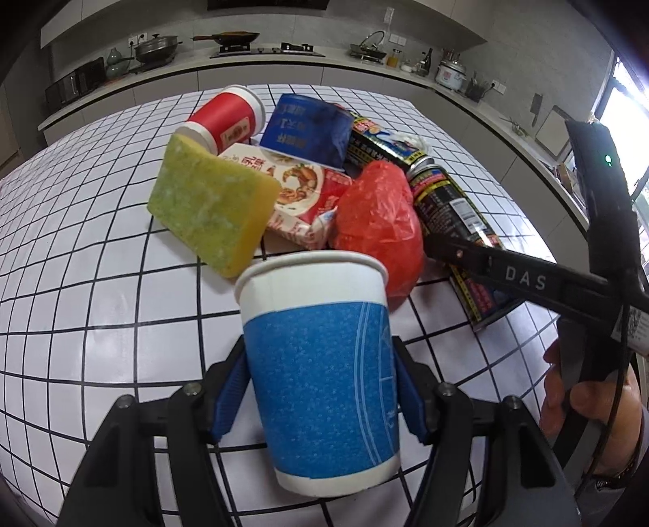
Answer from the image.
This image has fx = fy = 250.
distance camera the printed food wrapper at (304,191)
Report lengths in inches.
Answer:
Somewhere near 7 inches.
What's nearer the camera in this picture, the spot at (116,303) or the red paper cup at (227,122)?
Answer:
The closer one is the spot at (116,303).
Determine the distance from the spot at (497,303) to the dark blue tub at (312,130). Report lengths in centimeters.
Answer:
Estimated: 18 centimeters.
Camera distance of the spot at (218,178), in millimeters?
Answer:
125 millimeters or so.
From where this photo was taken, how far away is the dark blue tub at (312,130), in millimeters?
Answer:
Roughly 165 millimeters from the viewpoint.
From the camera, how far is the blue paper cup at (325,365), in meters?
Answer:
0.07 meters from the camera.
